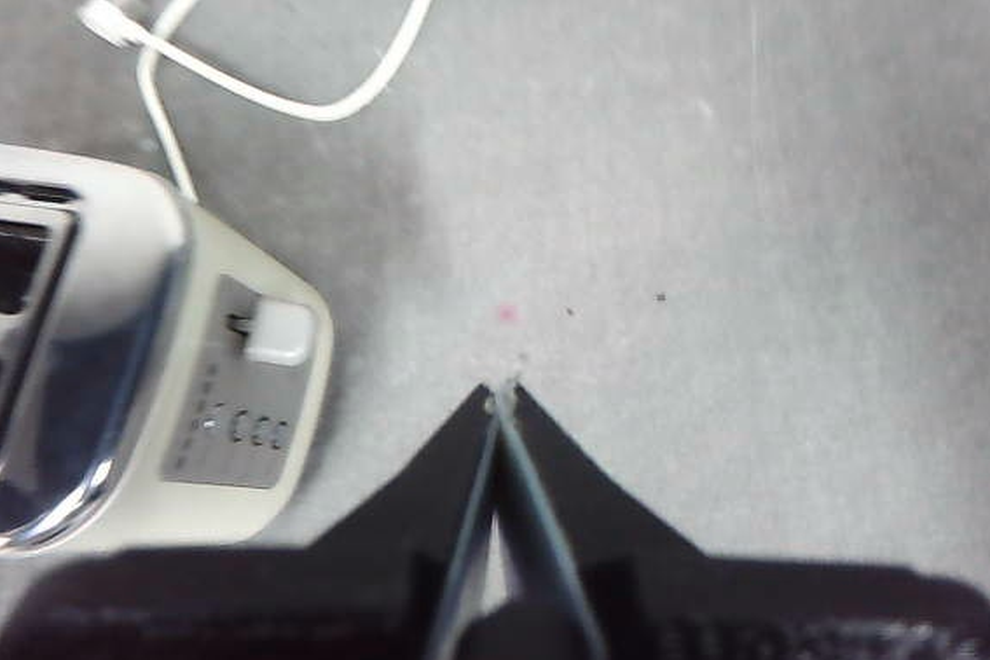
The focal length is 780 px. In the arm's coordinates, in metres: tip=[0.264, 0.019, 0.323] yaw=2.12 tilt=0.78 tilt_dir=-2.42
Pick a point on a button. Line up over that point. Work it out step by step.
Button: at (275, 334)
Spot straight below the gripper: (604, 517)
Gap right in the image ≈ -0.121 m
Gap up in the image ≈ 0.061 m
Image right, in the arm's axes = (cos(yaw), sin(yaw)) = (cos(2.12), sin(2.12)) = (-0.522, 0.853)
Image up, in the arm's axes = (-sin(yaw), cos(yaw)) = (-0.853, -0.522)
Move = gap right × image right + gap up × image up = -0.121 × (-0.522, 0.853) + 0.061 × (-0.853, -0.522) = (0.011, -0.135) m
Target = tip + move = (0.264, 0.019) + (0.011, -0.135) = (0.275, -0.116) m
Distance to move = √(0.011² + (-0.135)²) = 0.135 m
Lined up before the move (within 0.02 m)? 0.135 ≥ 0.02, so no
